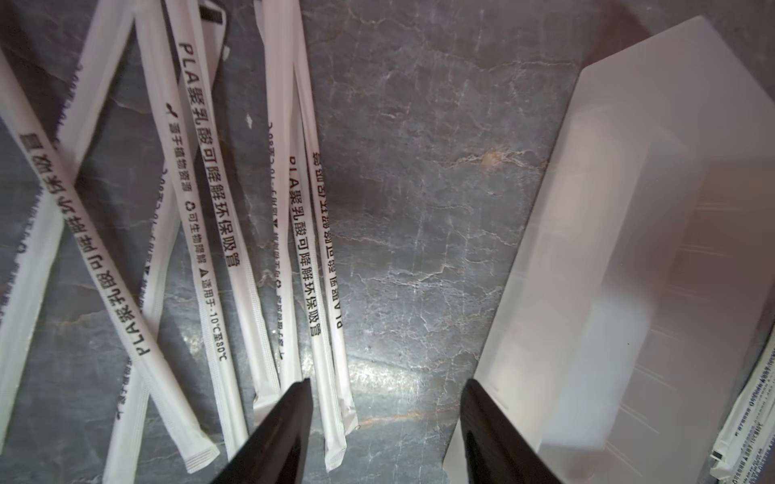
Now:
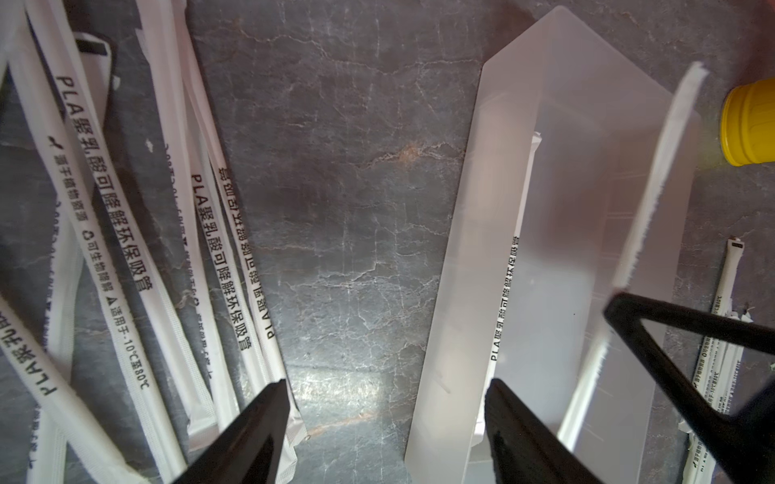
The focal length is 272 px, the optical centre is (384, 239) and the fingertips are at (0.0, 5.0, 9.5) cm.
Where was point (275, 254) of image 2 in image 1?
[352, 244]
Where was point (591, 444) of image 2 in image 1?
[624, 476]
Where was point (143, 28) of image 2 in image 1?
[263, 0]
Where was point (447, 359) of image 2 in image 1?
[502, 372]
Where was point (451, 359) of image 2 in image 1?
[506, 373]
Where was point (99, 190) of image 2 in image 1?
[204, 162]
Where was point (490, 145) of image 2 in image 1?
[579, 159]
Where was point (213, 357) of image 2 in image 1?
[286, 339]
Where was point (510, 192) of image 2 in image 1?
[605, 214]
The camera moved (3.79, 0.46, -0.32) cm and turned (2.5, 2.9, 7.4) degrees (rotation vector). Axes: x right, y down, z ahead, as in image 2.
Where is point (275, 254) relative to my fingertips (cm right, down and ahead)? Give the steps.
Same point in image 1: (352, 244)
Lens distortion: small
Without the rotation = (352, 244) rotated by (-2.5, -2.9, -7.4) degrees = (340, 261)
Shift in x = 340 - 275 = 65 px
Pixels from centre = 340 - 384 = -44 px
Depth = (focal length * move right - pixels from centre * move ahead) / shift = (272 * 3.79 - (-44) * (-0.32)) / 65 = (1030.88 - 14.08) / 65 = 1016.8 / 65 = 15.6 cm
Right of the camera = (x - centre x) * depth / focal length = (275 - 384) * 15.6 / 272 = -6.3 cm
Down from the camera = (y - centre y) * depth / focal length = (254 - 239) * 15.6 / 272 = 0.9 cm
From the fingertips = (right, down, depth) - fingertips = (-6.3, 0.9, 15.6) - (0.0, 5.0, 9.5) = (-6.3, -4.1, 6.1) cm
If I closed now, would that point be between the fingertips? no
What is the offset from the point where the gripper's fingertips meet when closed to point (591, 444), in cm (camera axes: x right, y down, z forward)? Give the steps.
Same point in image 1: (624, 476)
Lens distortion: small
Without the rotation = (624, 476) rotated by (-2.5, -2.9, -7.4) degrees = (637, 454)
Shift in x = 637 - 591 = 46 px
Pixels from centre = 637 - 384 = 253 px
Depth = (focal length * move right - pixels from centre * move ahead) / shift = (272 * 3.79 - 253 * (-0.32)) / 46 = (1030.88 - (-80.96)) / 46 = 1111.84 / 46 = 24.2 cm
Right of the camera ≈ 18.6 cm
Down from the camera ≈ 17.2 cm
From the fingertips = (right, down, depth) - fingertips = (18.6, 17.2, 24.2) - (0.0, 5.0, 9.5) = (18.6, 12.2, 14.7) cm
If I closed now, would that point be between the fingertips? no
